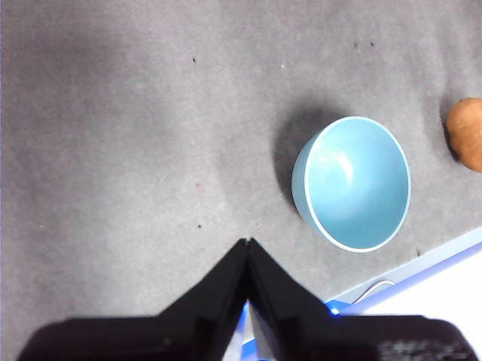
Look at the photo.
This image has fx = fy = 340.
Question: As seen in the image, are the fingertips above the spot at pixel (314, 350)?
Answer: yes

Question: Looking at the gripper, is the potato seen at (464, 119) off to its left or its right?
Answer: right

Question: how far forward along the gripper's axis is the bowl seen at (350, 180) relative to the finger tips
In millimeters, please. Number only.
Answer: 240

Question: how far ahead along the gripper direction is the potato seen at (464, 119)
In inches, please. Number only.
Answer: 12.1

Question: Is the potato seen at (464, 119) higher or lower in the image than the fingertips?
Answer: higher

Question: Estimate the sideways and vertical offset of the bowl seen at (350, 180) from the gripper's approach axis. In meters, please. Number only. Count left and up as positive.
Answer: [-0.111, -0.057]

